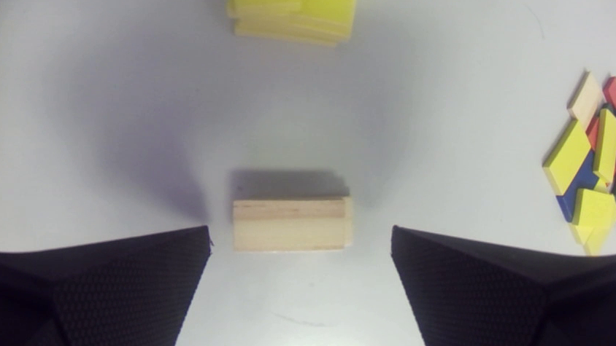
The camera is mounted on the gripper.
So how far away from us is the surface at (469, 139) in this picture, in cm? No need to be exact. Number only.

14

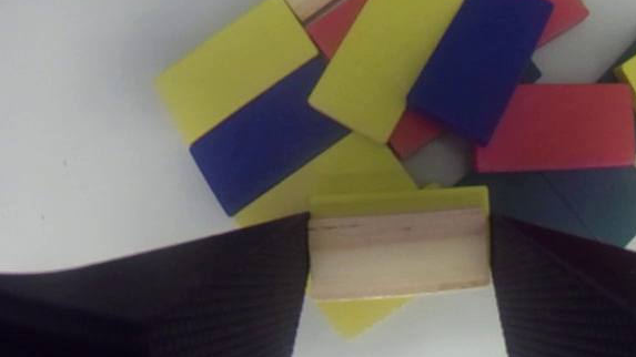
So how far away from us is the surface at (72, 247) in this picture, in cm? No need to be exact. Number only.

14

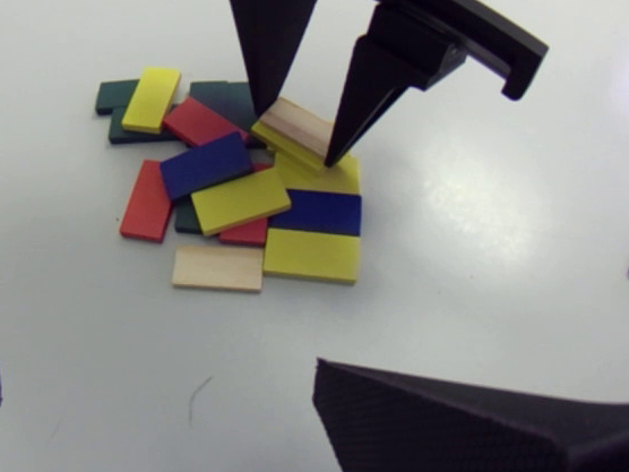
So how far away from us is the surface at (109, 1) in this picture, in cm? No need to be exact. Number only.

31

